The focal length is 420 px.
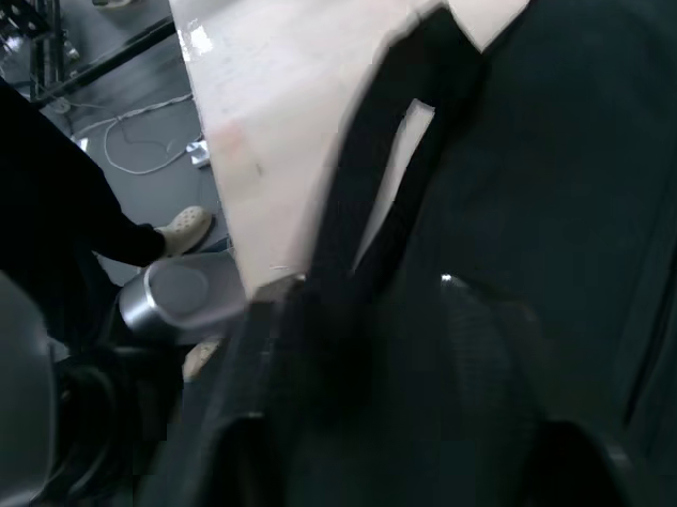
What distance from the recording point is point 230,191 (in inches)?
9.84

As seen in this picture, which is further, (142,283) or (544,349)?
(142,283)

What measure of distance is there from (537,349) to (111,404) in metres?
0.309

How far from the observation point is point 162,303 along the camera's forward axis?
16.14 inches

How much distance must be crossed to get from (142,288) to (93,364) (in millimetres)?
107

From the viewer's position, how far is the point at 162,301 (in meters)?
0.411

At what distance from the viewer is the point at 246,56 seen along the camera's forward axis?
0.301 m

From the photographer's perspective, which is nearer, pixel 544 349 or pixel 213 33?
pixel 544 349

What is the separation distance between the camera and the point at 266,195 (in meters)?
0.239

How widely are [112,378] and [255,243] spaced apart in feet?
0.581

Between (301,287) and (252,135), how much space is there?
202mm

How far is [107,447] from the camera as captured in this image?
278 millimetres

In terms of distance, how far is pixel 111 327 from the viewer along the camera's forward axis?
1.314 ft

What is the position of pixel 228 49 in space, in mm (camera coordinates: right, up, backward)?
(-83, 153, -310)

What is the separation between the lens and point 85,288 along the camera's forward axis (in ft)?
2.599

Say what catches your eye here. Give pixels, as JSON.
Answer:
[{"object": "strap handle", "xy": [393, 199]}]

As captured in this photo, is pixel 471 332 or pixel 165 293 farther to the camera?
pixel 165 293

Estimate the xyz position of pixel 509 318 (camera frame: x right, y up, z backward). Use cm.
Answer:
(3.0, -1.1, -7.3)
